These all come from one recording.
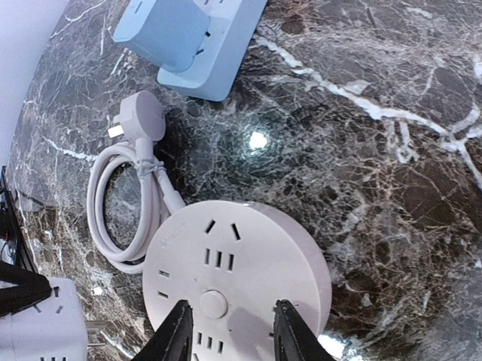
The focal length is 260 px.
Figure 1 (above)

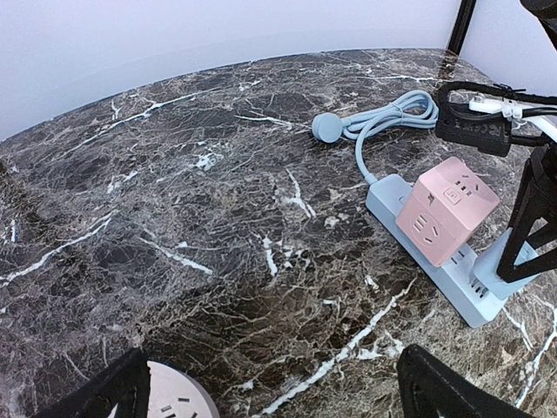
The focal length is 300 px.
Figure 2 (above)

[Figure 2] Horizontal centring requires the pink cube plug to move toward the left.
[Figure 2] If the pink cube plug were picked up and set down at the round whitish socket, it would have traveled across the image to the left.
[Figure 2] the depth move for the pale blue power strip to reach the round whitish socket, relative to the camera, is closer
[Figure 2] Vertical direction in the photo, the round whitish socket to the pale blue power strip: up.
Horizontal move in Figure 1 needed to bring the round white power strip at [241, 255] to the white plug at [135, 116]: left.
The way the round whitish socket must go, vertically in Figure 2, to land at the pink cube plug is up.
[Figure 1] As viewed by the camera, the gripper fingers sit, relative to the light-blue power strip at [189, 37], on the right.
